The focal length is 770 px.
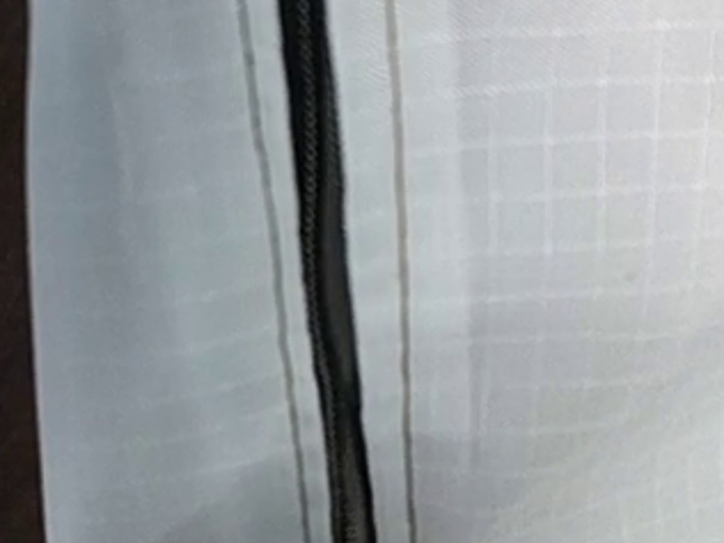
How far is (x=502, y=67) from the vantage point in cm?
12.8

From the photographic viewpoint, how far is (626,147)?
0.130 metres

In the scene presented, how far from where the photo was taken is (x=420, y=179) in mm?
127

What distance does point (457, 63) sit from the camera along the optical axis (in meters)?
0.128

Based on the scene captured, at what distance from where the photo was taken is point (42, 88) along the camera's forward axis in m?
0.165

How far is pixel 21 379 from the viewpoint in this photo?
7.01 inches

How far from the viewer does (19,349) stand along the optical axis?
177 millimetres

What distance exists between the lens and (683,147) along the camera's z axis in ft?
0.428
